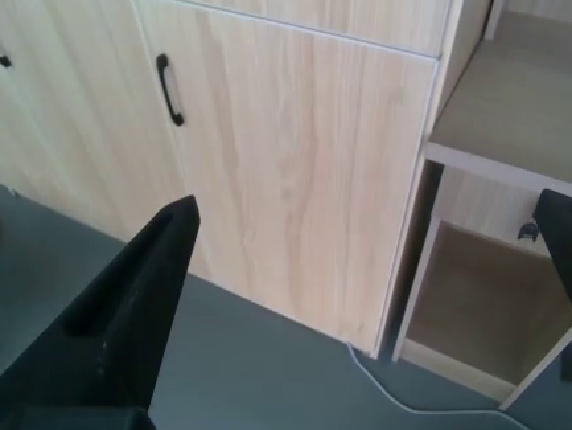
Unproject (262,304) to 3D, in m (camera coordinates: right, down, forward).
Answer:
(-0.058, 0.227, 1.096)

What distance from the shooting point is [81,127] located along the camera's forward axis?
95.0cm

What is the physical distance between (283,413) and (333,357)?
0.177 m

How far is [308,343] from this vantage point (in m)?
1.100

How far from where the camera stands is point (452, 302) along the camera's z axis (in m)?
1.009

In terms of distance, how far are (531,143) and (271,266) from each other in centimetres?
57.3

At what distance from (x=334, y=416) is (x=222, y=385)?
278 mm

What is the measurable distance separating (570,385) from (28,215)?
1.648 metres

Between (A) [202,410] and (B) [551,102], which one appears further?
(A) [202,410]

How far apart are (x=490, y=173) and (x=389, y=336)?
606 mm

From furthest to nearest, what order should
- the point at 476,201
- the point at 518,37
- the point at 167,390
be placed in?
the point at 167,390 > the point at 518,37 > the point at 476,201

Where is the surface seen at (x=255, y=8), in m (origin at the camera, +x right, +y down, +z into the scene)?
(-0.037, -0.255, 0.550)

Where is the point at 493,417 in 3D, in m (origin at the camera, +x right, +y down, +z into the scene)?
(0.480, 0.469, 0.956)

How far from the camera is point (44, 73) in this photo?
0.881 metres

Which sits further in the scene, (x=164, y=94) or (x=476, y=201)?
(x=164, y=94)

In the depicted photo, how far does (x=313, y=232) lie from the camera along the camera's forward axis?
31.27 inches

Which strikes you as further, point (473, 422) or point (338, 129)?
point (473, 422)

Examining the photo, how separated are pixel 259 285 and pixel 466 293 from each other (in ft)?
1.645

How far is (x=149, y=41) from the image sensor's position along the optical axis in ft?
2.220

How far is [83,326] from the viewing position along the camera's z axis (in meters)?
0.090

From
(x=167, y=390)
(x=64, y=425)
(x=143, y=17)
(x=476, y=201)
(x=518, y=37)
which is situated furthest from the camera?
(x=167, y=390)

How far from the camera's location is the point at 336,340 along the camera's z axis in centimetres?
110.1

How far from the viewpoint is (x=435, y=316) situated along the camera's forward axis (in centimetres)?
99.0
